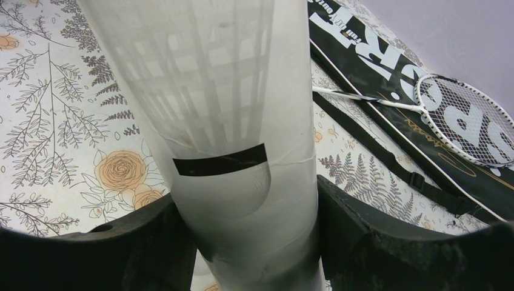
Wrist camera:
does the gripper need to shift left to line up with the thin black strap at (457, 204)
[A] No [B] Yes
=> [A] No
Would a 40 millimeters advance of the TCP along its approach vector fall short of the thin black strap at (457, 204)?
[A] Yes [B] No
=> [A] Yes
